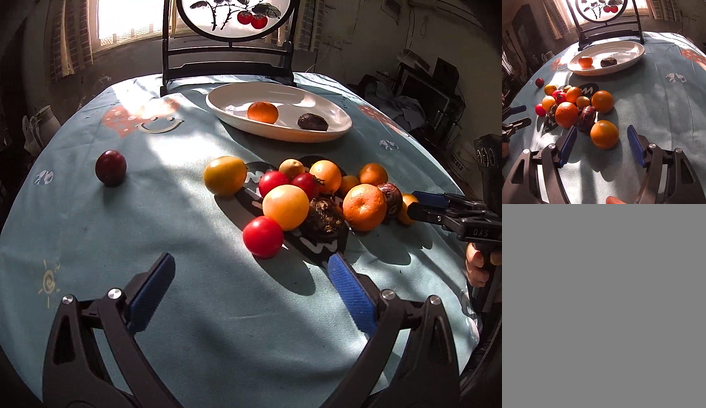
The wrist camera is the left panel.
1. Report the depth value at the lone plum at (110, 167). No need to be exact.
17 centimeters
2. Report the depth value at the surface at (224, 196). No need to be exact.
18 centimeters
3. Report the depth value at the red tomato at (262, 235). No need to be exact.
14 centimeters
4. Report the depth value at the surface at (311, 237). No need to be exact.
17 centimeters
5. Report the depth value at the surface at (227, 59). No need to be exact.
89 centimeters
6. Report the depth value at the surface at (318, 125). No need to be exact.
27 centimeters
